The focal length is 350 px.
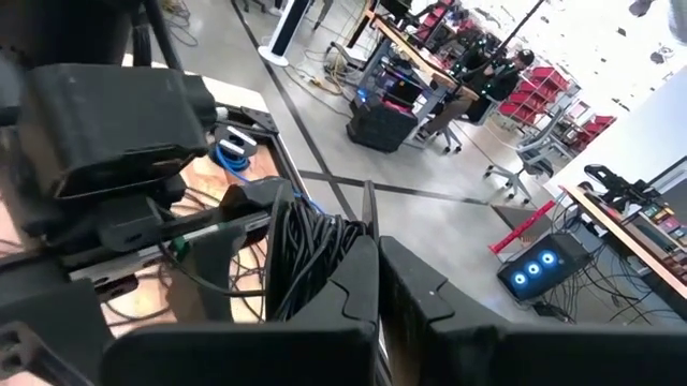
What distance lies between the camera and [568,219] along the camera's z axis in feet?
8.85

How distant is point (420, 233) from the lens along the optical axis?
7.797 ft

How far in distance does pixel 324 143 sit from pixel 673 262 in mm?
2410

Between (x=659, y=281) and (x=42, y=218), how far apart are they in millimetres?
3259

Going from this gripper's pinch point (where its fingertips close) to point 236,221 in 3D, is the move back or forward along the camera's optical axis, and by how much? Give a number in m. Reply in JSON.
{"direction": "forward", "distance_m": 0.076}

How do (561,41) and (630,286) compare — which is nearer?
(630,286)

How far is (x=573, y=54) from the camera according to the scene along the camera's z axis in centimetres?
476.4

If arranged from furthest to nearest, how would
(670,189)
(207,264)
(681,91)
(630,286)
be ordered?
(681,91) > (670,189) > (630,286) > (207,264)

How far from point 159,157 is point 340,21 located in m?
4.96

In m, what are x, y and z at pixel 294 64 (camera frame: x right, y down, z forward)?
(-0.465, -1.225, 3.373)

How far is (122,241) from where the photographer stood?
0.14m

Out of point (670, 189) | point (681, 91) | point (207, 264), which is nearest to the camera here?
point (207, 264)

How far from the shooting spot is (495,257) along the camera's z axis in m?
2.74

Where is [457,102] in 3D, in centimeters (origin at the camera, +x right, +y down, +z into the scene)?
(109.3, -83.4, 327.3)

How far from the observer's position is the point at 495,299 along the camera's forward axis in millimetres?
2280

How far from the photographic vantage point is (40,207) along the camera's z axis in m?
0.13

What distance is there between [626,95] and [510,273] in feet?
11.92

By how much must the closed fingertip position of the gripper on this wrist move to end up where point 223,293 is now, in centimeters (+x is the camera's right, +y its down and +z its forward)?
(-6.4, 2.8, 4.7)

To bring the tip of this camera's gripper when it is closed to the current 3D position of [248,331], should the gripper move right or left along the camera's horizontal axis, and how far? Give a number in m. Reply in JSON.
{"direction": "left", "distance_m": 0.020}

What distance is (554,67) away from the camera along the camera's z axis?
4.84 meters

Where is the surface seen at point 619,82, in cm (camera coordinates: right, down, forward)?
(360.6, -140.8, 445.3)

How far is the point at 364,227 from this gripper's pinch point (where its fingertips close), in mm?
12

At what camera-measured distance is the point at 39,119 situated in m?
0.11

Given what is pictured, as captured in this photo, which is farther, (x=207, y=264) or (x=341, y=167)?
(x=341, y=167)

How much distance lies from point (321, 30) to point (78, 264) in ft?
15.82

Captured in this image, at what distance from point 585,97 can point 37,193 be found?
589.8 centimetres

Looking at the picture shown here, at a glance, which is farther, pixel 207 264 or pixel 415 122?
pixel 415 122
